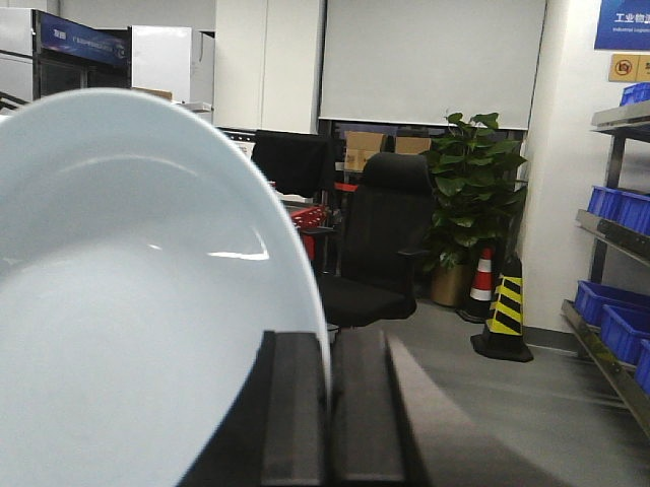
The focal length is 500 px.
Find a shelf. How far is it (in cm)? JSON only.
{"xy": [615, 171], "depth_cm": 247.8}
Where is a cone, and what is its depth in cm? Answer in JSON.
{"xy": [505, 315], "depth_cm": 270.9}
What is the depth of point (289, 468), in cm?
7.2
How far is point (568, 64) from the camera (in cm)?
258.1
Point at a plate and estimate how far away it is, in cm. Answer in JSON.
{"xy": [132, 303], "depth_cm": 16.3}
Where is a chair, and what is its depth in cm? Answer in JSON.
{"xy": [375, 244], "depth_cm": 243.7}
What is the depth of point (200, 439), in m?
0.148
